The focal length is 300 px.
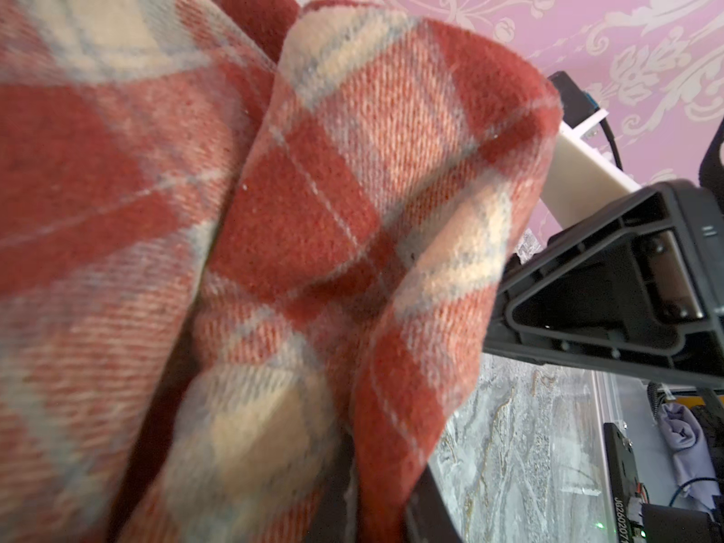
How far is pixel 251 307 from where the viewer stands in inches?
3.31

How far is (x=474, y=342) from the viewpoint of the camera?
75mm

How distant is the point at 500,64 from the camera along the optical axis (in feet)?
0.25

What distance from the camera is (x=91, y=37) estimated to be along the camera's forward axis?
75mm

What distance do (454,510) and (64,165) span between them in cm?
20.1

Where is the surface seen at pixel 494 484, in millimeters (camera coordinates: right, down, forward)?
(84, 125, 189)

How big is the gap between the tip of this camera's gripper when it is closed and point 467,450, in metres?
0.12

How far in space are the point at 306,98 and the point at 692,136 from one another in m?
0.47

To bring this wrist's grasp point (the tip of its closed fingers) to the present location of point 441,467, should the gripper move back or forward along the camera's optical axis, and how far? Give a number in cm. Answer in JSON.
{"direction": "forward", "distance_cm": 6.8}

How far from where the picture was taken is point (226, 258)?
0.08 metres

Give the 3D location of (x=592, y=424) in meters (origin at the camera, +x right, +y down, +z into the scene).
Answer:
(0.262, 0.162, 0.331)

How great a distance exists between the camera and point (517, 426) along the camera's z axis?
22.6 centimetres

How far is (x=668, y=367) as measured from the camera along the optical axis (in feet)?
0.34

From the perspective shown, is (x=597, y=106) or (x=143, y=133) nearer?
(x=143, y=133)

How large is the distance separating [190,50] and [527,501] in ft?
0.95

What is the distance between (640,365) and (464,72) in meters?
0.11

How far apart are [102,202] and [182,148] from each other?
0.02m

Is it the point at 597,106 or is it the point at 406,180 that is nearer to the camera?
the point at 406,180

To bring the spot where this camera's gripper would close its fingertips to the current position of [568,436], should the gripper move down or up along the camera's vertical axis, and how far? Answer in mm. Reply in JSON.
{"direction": "down", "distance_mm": 98}

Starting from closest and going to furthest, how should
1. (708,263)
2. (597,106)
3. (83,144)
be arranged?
(83,144) → (708,263) → (597,106)

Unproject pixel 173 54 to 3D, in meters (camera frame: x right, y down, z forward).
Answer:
(-0.052, -0.056, 0.086)

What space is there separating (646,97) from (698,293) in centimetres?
35.0

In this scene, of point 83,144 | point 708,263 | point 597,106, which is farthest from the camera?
point 597,106

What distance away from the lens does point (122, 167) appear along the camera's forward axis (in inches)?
2.75

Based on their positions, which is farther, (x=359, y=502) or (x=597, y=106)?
(x=597, y=106)

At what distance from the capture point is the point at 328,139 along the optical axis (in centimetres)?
8.0

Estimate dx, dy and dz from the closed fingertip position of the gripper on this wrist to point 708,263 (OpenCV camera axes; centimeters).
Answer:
(11.7, -5.2, 0.4)
